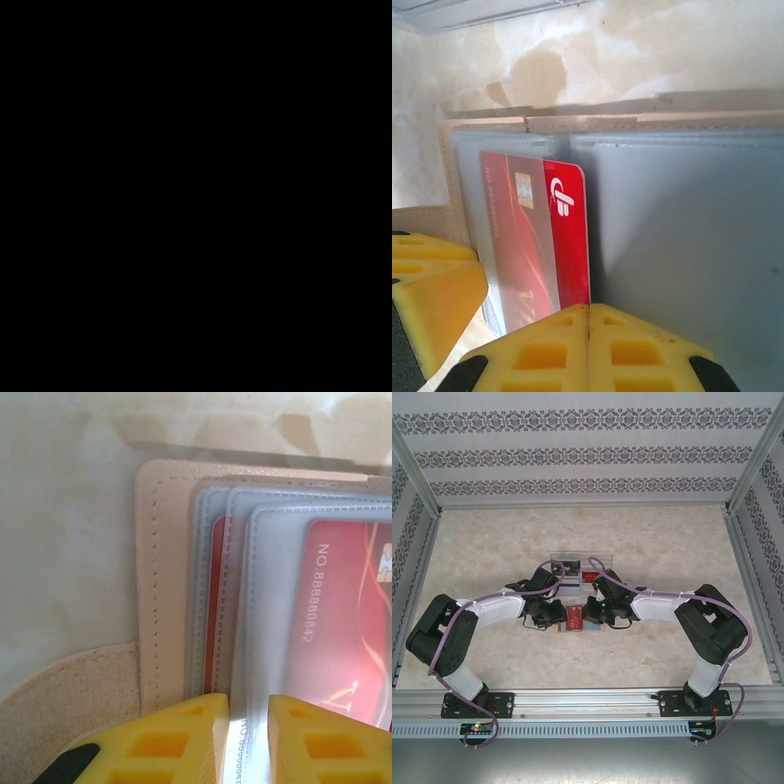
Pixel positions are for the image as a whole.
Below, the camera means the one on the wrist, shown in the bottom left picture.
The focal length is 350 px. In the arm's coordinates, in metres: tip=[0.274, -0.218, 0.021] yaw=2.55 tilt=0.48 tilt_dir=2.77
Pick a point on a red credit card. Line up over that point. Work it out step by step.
Red credit card: pixel (372, 625)
Spot straight below the gripper: (244, 708)
Error right in the picture ≈ 0.040 m
Error up in the picture ≈ 0.017 m
Picture right, in the arm's axes = (cos(yaw), sin(yaw)) = (cos(2.55), sin(2.55)) = (-0.830, 0.558)
Picture up, in the arm's axes = (-sin(yaw), cos(yaw)) = (-0.558, -0.830)
Move = error right × picture right + error up × picture up = 0.040 × (-0.830, 0.558) + 0.017 × (-0.558, -0.830) = (-0.043, 0.008) m
Target = tip + move = (0.274, -0.218) + (-0.043, 0.008) = (0.231, -0.210) m
Distance to move = √((-0.043)² + 0.008²) = 0.044 m
Already lined up (within 0.02 m)? 0.044 ≥ 0.02, so no
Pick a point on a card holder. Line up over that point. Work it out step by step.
Card holder: pixel (165, 572)
Spot straight below the gripper: (244, 708)
Error right in the picture ≈ -0.017 m
Error up in the picture ≈ 0.039 m
Picture right, in the arm's axes = (cos(yaw), sin(yaw)) = (cos(2.55), sin(2.55)) = (-0.830, 0.558)
Picture up, in the arm's axes = (-sin(yaw), cos(yaw)) = (-0.558, -0.830)
Move = error right × picture right + error up × picture up = -0.017 × (-0.830, 0.558) + 0.039 × (-0.558, -0.830) = (-0.008, -0.042) m
Target = tip + move = (0.274, -0.218) + (-0.008, -0.042) = (0.266, -0.260) m
Distance to move = √((-0.008)² + (-0.042)²) = 0.043 m
Already lined up (within 0.02 m)? 0.043 ≥ 0.02, so no
